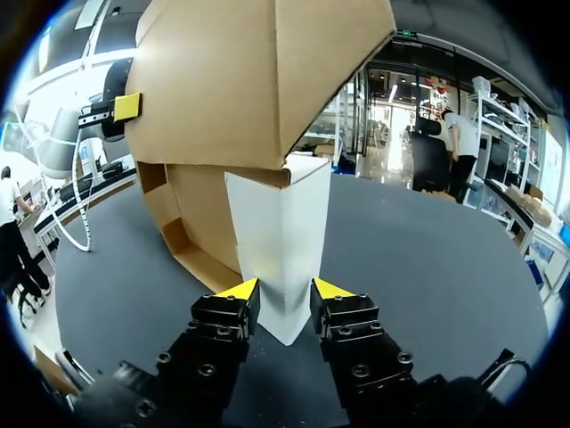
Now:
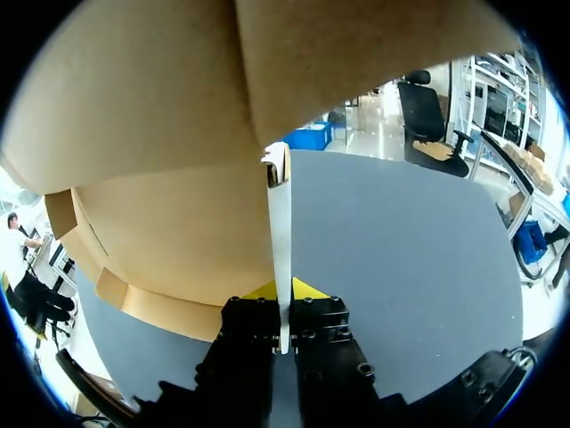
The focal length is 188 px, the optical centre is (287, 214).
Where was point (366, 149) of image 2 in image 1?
hidden
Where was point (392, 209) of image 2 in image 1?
[430, 225]
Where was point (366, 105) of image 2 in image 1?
[372, 157]
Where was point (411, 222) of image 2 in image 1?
[448, 235]
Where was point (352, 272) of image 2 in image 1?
[415, 269]
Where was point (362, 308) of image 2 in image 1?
[434, 300]
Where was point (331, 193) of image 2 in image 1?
[375, 207]
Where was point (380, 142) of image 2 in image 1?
hidden
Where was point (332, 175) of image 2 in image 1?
[371, 195]
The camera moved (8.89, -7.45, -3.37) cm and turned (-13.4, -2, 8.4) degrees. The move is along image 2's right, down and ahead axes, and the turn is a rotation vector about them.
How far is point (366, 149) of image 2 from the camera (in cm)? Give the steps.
Same point in image 1: hidden, so can't triangulate
Estimated depth ~ 204.7 cm
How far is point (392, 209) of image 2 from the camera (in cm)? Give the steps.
Same point in image 1: (430, 225)
Lens distortion: too large to triangulate
Estimated depth ~ 29.0 cm
